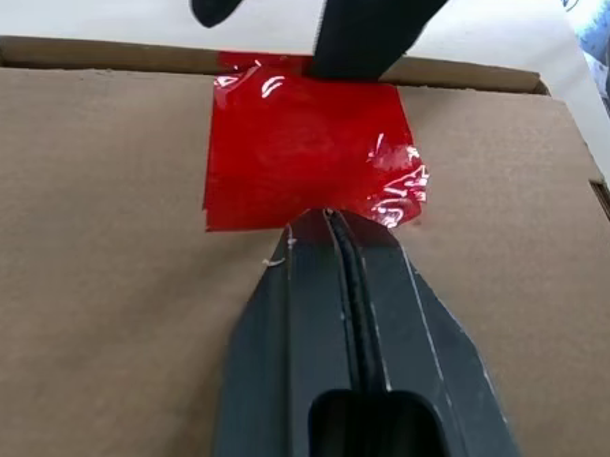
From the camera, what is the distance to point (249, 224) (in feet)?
0.342

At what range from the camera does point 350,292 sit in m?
0.070

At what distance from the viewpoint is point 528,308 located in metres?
0.104

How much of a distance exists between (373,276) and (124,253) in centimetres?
4.8

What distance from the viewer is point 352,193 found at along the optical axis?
0.112 m

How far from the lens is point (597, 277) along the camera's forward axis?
110 millimetres

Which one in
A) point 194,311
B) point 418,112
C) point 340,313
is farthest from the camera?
point 418,112

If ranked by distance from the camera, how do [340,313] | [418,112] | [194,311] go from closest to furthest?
1. [340,313]
2. [194,311]
3. [418,112]

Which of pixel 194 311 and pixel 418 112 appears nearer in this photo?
pixel 194 311

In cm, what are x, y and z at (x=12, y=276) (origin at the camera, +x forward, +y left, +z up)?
(9.1, 5.0, -0.8)

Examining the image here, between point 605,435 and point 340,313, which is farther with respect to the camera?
point 605,435

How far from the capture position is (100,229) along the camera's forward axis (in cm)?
9.8

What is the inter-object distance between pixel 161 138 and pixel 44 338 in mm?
47

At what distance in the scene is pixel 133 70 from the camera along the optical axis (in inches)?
5.27

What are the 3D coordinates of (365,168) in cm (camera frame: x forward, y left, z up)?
(11.6, -1.3, 1.3)

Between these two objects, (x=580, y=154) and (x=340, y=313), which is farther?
(x=580, y=154)

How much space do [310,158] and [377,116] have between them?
21mm

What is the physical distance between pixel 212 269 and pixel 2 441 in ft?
0.134

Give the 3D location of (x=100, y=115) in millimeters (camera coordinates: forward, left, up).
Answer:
(113, 44, 24)

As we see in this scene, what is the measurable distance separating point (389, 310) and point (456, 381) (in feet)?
0.036

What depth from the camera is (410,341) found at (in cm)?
6.3

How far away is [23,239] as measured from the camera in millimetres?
95
